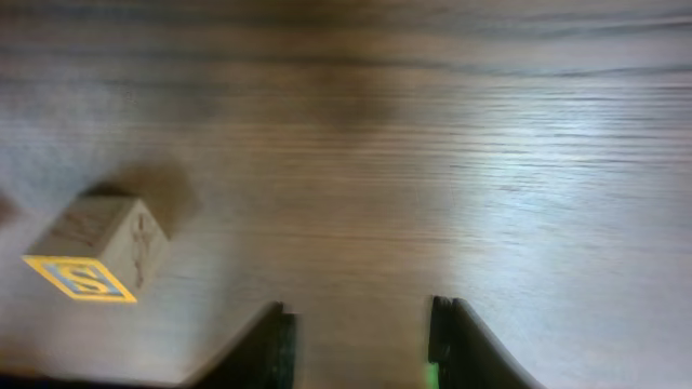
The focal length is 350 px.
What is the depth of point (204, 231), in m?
0.15
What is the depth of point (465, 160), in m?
0.11
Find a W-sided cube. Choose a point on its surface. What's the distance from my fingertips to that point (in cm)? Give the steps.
Where the fingertips would meet: at (342, 321), depth ≈ 9.5 cm
W-sided cube: at (97, 254), depth ≈ 12.2 cm
Ahead = object depth − fingertip depth = 12.2 − 9.5 = 2.7 cm
Right of the fingertips ≈ -8.6 cm
Down from the fingertips ≈ -1.3 cm
Straight-line distance = √(ahead² + right² + down²) = √(2.7² + (-8.6)² + (-1.3)²) = 9.1 cm
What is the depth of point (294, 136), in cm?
11.2
